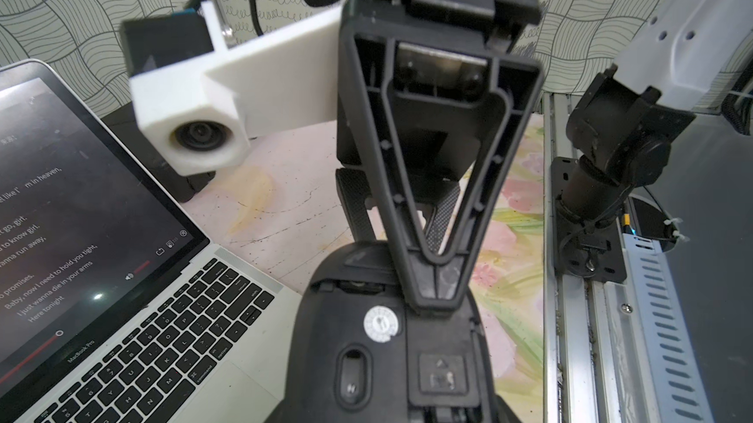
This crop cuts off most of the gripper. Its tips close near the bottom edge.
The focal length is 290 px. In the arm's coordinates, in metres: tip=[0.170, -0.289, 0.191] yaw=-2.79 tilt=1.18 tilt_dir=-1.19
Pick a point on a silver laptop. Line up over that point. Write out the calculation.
Silver laptop: at (134, 332)
Where the gripper would land: (388, 413)
Offset right in the picture ≈ -0.266 m
Offset up in the picture ≈ 0.107 m
Picture right, in the arm's axes = (cos(yaw), sin(yaw)) = (cos(-2.79), sin(-2.79)) = (-0.939, -0.344)
Picture up, in the arm's axes = (-sin(yaw), cos(yaw)) = (0.344, -0.939)
Move = offset right × picture right + offset up × picture up = -0.266 × (-0.939, -0.344) + 0.107 × (0.344, -0.939) = (0.287, -0.009) m
Goal = tip + move = (0.170, -0.289) + (0.287, -0.009) = (0.457, -0.298) m
Length of the move = √(0.287² + (-0.009)²) = 0.287 m
Lined up before the move (within 0.02 m)? 0.287 ≥ 0.02, so no
